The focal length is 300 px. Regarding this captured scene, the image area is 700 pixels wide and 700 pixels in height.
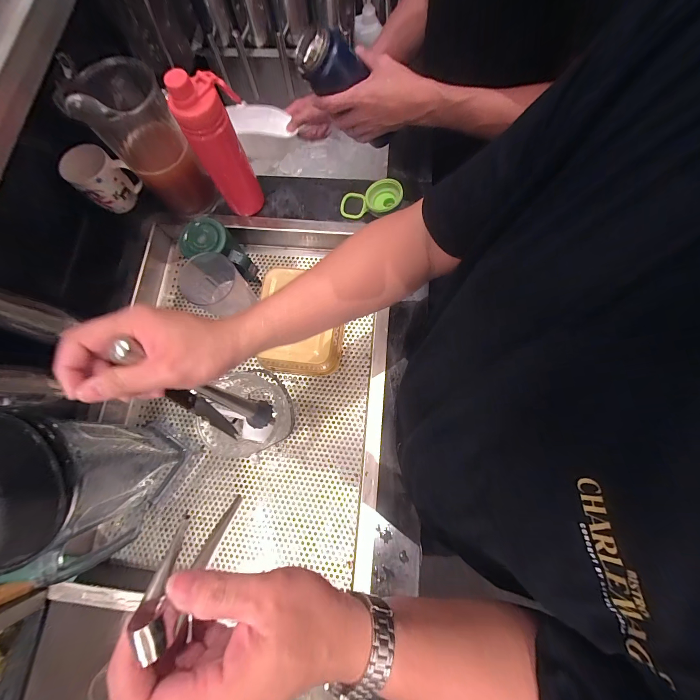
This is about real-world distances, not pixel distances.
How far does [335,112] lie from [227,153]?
0.183 m

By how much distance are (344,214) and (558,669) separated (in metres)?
0.642

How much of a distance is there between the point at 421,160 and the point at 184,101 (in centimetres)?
39.3

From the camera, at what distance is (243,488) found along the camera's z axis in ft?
1.747

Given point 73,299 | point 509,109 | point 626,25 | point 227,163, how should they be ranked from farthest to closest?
point 73,299 > point 227,163 > point 509,109 > point 626,25

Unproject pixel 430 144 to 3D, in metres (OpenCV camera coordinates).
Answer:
(0.144, -0.370, 0.533)

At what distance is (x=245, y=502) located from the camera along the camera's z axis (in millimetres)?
531

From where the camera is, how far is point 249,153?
2.656ft

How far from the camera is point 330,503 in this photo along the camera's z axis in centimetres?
52.6

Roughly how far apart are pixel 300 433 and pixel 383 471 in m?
0.169

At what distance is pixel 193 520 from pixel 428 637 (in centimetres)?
46.0

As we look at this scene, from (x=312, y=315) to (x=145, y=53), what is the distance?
0.774 m

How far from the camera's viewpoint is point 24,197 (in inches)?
21.72

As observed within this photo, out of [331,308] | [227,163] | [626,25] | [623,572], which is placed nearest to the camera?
[623,572]

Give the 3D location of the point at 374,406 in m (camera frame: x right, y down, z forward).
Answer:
(0.041, 0.094, 0.491)

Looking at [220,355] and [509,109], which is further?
[509,109]

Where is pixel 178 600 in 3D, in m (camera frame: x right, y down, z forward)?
(-0.099, 0.145, 0.172)

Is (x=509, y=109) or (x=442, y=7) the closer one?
(x=509, y=109)

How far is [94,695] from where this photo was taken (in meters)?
0.546

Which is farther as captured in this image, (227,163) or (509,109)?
(227,163)

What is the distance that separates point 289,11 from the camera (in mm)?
607

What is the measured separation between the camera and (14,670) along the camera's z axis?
0.427 metres

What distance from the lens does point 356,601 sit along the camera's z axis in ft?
0.721
